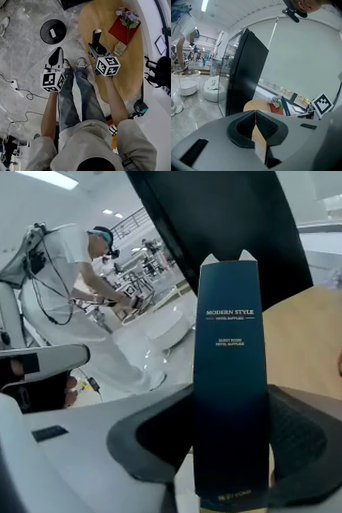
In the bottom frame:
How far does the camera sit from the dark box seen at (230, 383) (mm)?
about 96 millimeters
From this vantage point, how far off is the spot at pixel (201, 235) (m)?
about 0.381 meters
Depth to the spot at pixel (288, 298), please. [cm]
about 31.8 centimeters
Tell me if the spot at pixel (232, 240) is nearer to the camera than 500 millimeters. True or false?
true
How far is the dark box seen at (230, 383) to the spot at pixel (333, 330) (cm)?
about 24.6 centimeters
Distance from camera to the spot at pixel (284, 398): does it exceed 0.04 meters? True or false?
true
